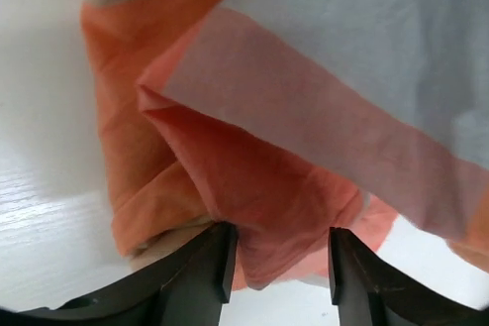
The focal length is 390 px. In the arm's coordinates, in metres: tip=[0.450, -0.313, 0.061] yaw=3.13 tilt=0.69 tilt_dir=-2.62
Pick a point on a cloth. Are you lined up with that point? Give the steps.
Cloth: at (266, 198)
Where the gripper would land, going straight down: (278, 233)
Gap right in the image: about -0.001 m
Gap up in the image: about 0.014 m
Image right, in the arm's axes = (cos(yaw), sin(yaw)) = (cos(3.13), sin(3.13)) = (-1.000, 0.012)
Image up, in the arm's axes = (-sin(yaw), cos(yaw)) = (-0.012, -1.000)
Move = gap right * image right + gap up * image up = -0.001 * (-1.000, 0.012) + 0.014 * (-0.012, -1.000) = (0.001, -0.014) m
Target = tip + move = (0.450, -0.313) + (0.001, -0.014) = (0.451, -0.327) m
Length of the move = sqrt(0.001^2 + (-0.014)^2) = 0.014 m
Lined up (within 0.02 m)? 0.014 < 0.02, so yes
